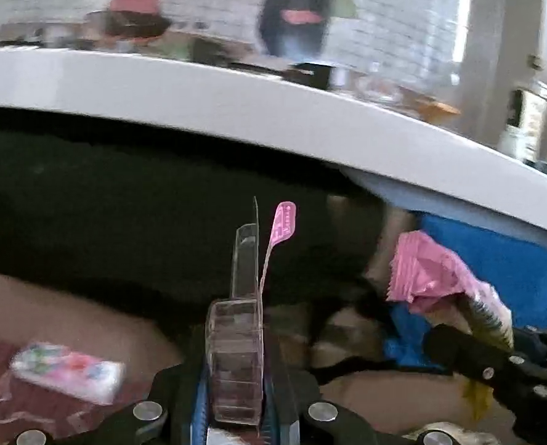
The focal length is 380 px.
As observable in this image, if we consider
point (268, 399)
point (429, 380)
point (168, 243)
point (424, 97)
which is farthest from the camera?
point (424, 97)

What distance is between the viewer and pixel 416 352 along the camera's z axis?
0.378 metres

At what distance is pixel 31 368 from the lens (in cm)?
31.1

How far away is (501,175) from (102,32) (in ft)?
2.850

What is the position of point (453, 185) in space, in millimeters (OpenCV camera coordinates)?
(161, -33, 309)

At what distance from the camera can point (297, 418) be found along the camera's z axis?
7.1cm

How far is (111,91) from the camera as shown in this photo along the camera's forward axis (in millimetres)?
265

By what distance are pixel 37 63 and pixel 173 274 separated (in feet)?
0.714

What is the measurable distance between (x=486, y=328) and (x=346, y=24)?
81.3 centimetres

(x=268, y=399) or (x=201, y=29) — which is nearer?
(x=268, y=399)

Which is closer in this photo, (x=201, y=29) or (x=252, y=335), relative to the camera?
(x=252, y=335)

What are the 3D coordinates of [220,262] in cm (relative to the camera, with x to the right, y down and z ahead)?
(-4.4, 3.4, 31.8)

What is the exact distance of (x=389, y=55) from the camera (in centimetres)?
82.9

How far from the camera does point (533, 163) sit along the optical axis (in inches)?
25.16

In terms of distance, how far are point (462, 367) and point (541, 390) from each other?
43 millimetres

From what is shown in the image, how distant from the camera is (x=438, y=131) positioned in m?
0.293

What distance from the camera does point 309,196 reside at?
0.325 meters

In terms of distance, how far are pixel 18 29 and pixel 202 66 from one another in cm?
84.9

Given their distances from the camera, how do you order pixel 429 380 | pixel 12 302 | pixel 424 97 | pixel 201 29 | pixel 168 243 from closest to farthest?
1. pixel 168 243
2. pixel 12 302
3. pixel 429 380
4. pixel 201 29
5. pixel 424 97

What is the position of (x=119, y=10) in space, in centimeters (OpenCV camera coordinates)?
(-35.1, -51.3, 74.8)

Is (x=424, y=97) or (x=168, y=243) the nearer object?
(x=168, y=243)

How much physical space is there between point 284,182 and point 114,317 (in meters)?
0.219

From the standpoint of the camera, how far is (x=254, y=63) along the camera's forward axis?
0.817 metres
